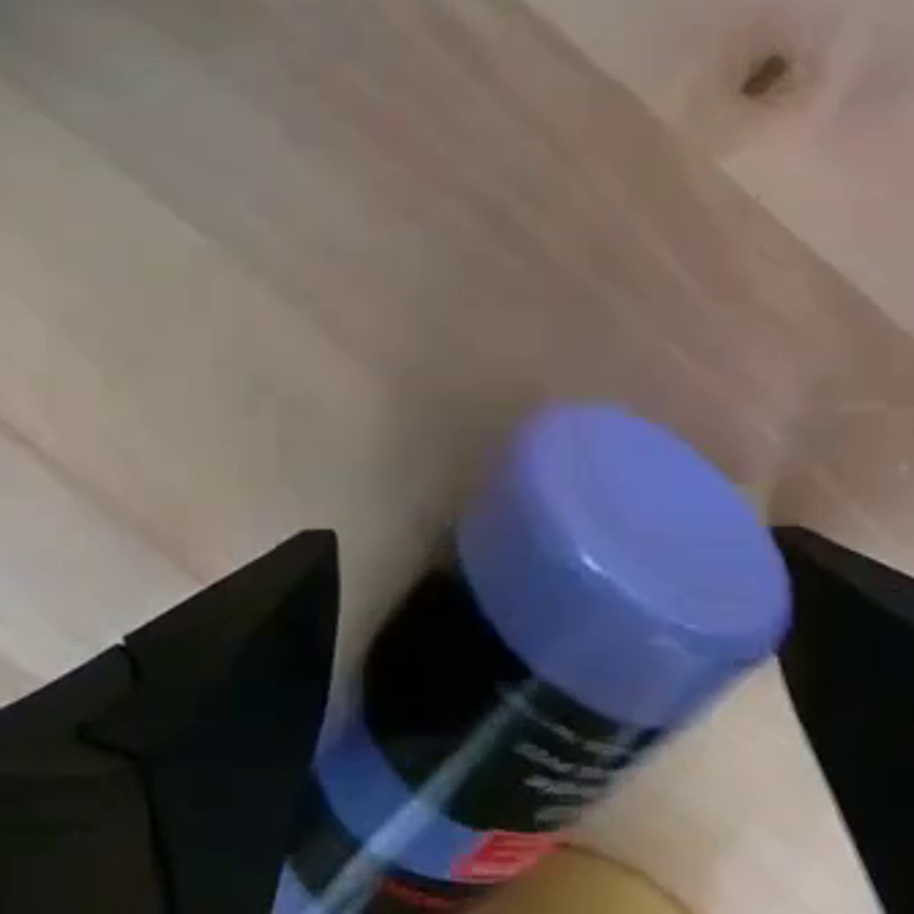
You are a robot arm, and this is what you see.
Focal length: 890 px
I want to touch the purple cap. How should I move, in my own frame, in m? -> 0.001 meters to the right, 0.015 meters up, 0.023 meters back
The purple-capped bottle sideways from the fingers: how far, in m? -> 0.004 meters to the left
